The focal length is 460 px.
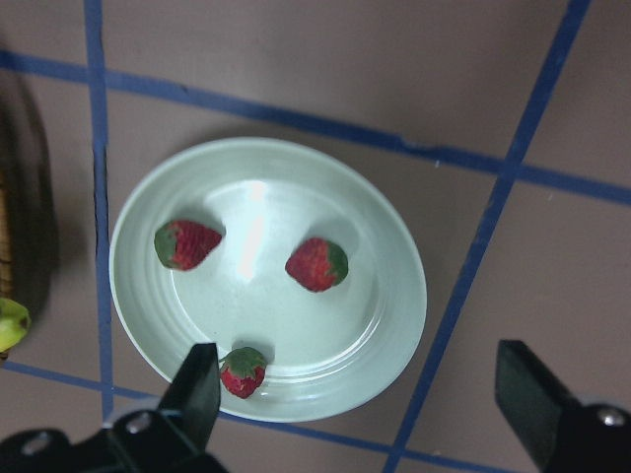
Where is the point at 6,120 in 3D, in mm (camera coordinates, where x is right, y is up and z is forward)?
(-189, 68, 274)

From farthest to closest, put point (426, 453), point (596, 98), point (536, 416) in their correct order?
point (426, 453) → point (596, 98) → point (536, 416)

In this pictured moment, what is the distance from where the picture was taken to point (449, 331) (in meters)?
0.310

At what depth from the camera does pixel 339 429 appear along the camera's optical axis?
1.188 feet

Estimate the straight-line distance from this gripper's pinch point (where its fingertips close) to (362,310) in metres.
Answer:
0.144

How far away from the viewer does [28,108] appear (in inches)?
10.61

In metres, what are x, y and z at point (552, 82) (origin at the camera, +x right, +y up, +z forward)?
(0.116, 0.078, 0.234)

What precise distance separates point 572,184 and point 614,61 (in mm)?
65

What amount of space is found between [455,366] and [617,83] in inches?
7.87

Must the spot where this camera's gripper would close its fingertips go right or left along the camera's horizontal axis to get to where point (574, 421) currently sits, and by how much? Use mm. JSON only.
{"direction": "right", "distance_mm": 43}

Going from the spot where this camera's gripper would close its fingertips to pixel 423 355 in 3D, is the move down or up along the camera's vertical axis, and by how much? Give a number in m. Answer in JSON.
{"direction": "down", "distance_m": 0.045}

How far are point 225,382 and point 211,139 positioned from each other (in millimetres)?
160

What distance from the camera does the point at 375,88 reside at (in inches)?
9.61

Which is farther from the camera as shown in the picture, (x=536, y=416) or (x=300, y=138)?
(x=300, y=138)

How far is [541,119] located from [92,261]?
292mm

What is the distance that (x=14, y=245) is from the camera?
31.5 cm

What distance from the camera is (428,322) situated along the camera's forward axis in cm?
30.8

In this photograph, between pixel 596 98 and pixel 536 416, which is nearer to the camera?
pixel 536 416

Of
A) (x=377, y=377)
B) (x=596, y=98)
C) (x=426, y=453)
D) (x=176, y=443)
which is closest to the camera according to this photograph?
(x=176, y=443)

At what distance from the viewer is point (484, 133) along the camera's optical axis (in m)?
0.249

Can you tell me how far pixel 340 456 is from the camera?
14.81 inches

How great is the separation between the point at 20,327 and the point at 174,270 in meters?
0.091

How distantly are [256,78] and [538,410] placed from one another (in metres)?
0.206

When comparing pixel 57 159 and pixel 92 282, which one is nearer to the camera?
pixel 57 159

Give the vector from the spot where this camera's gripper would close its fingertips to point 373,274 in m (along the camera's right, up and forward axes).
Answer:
(0.020, 0.014, 0.130)

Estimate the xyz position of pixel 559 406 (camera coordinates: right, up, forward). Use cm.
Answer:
(5.5, -4.0, 10.7)

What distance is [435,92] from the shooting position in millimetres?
242
